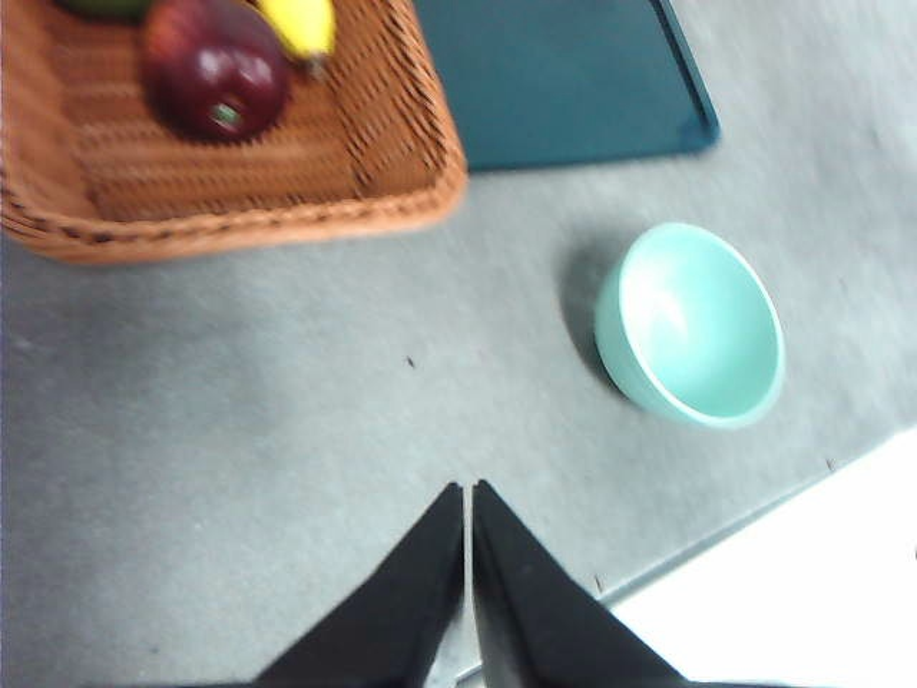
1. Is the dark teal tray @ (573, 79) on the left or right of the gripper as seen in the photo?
Right.
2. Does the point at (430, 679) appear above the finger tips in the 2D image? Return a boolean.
False.
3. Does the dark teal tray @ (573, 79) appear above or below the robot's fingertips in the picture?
Above.
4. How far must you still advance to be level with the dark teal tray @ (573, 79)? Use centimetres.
39.1 cm.
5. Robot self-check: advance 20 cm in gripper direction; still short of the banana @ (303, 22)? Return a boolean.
True
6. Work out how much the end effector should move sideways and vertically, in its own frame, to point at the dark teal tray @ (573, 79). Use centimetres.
7.2 cm right / 8.5 cm up.
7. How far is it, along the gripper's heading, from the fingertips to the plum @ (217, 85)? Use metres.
0.195 m.
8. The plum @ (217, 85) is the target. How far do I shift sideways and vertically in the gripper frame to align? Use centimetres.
10.9 cm left / 7.7 cm up.
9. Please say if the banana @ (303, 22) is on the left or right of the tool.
Left.
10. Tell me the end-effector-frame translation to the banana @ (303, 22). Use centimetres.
8.2 cm left / 10.7 cm up / 25.0 cm forward.
